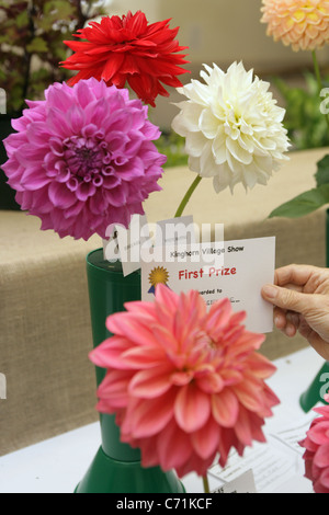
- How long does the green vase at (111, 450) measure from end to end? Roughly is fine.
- 30 cm.
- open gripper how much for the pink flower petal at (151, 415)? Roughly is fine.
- 3 cm.
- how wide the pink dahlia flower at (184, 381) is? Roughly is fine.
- 17 cm.
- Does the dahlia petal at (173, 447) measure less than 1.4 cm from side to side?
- No.
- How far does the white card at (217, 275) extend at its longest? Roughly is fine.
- 16 cm.
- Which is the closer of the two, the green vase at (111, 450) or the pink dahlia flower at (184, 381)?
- The pink dahlia flower.
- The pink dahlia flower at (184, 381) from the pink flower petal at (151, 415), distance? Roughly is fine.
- 4 cm.
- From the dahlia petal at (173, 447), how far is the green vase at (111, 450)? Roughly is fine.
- 34 cm.
